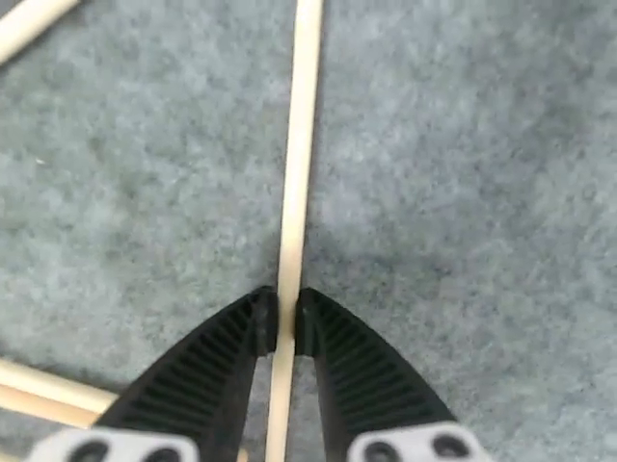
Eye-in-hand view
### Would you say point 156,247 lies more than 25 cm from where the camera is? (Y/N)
N.

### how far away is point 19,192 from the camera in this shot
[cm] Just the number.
11.3

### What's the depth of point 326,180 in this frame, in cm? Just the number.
11.7

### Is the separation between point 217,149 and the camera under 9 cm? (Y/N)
N.

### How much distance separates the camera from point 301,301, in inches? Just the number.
4.8

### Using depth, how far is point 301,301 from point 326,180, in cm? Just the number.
3.4

